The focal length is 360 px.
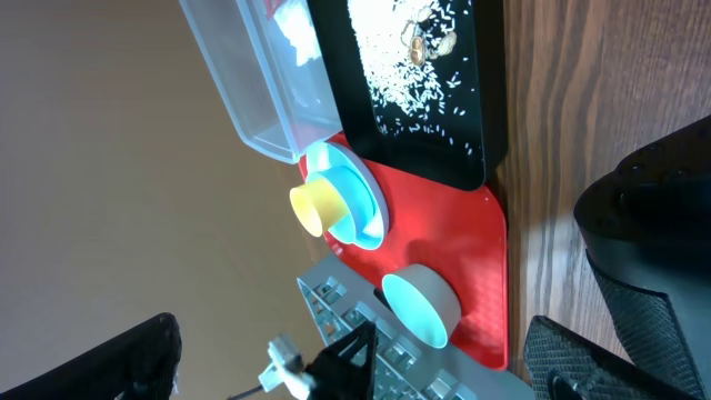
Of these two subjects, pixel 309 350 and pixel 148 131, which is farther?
pixel 309 350

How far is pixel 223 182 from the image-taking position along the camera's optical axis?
759mm

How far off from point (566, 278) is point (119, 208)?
2.312ft

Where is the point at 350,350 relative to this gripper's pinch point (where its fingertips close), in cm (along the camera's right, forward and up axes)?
(-0.2, 32.4, -14.2)

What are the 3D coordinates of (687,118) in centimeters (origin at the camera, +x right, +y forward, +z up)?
(18.4, 19.6, 4.4)

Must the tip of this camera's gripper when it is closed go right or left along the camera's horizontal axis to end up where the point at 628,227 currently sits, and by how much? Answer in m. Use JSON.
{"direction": "right", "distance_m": 0.071}

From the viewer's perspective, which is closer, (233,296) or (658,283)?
(658,283)

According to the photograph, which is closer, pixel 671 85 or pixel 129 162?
pixel 671 85

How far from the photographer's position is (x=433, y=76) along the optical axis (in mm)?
317

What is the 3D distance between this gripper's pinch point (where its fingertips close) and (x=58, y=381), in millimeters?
60

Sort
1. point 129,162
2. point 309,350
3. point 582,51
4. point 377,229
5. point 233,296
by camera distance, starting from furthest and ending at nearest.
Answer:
point 309,350, point 233,296, point 129,162, point 377,229, point 582,51

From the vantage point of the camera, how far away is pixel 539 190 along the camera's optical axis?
0.293 meters

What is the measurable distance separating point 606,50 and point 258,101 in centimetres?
42.8

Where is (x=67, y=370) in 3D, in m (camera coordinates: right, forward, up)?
(-0.050, 0.063, -0.030)

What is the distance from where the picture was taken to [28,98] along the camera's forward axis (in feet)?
1.784

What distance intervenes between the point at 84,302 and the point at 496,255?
28.34 inches

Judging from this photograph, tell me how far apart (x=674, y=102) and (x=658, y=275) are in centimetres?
16.5

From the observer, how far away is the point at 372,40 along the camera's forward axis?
35.5 cm

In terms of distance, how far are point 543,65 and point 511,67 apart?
0.077 ft

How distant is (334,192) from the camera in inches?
19.20

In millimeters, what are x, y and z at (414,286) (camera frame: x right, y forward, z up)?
(80, 459, -111)

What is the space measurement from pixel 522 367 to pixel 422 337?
0.433 feet

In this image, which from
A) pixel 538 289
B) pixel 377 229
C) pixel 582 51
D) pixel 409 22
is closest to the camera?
pixel 582 51

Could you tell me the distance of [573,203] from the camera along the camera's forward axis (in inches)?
10.75

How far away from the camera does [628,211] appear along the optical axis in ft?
0.315

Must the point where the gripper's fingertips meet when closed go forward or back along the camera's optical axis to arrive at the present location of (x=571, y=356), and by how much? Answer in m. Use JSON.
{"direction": "back", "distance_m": 0.019}

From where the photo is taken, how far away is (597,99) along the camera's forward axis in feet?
0.744
